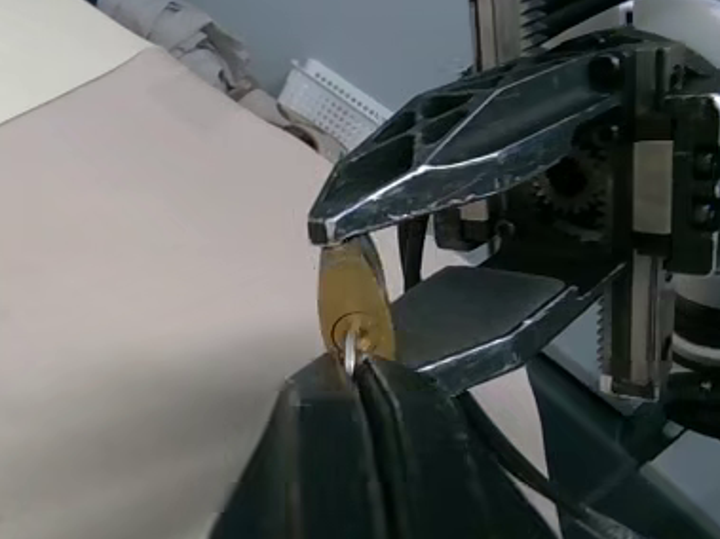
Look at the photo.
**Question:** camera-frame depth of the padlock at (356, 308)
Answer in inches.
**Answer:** approx. 3.9 in

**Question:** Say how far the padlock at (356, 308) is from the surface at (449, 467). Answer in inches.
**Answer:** approx. 1.3 in

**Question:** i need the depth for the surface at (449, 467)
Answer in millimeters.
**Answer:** approx. 71 mm

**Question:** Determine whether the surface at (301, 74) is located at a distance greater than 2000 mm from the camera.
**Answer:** no

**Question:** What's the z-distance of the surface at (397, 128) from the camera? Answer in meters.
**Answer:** approx. 0.131 m

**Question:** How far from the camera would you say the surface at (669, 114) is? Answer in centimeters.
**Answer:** approx. 14.6 cm

